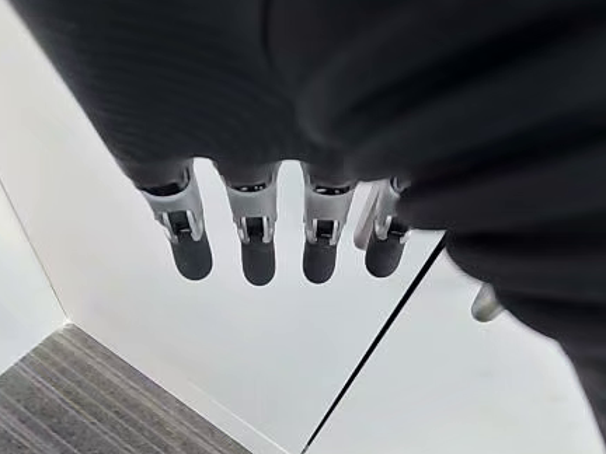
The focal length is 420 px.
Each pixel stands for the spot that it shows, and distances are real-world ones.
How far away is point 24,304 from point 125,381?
0.168 metres

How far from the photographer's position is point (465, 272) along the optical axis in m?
0.077

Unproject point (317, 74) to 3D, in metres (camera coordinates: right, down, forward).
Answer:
(0.002, -0.022, 0.064)

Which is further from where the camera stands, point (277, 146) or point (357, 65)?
point (277, 146)

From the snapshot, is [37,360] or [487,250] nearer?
[487,250]

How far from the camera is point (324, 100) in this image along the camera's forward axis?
0.221 ft

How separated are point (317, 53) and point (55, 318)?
2.236 ft

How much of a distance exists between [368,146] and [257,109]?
0.020m

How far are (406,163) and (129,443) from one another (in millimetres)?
614

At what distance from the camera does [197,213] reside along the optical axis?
13.4cm

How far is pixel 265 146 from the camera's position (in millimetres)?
83

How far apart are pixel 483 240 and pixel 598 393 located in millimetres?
32

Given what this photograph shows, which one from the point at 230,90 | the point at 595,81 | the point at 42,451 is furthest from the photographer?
the point at 42,451

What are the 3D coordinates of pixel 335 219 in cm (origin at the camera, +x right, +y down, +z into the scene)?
(1.1, -0.2, 14.3)

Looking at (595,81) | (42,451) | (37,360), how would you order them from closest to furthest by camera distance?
(595,81), (42,451), (37,360)

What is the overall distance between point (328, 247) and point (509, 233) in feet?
0.310

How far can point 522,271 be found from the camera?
0.064 m

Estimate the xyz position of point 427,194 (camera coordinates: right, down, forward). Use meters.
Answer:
(0.020, -0.005, 0.070)

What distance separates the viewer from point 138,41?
65 mm

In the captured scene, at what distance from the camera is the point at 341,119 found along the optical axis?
2.70 inches

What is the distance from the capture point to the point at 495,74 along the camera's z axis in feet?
0.177

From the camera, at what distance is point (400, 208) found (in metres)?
0.077

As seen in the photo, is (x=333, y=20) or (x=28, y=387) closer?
(x=333, y=20)
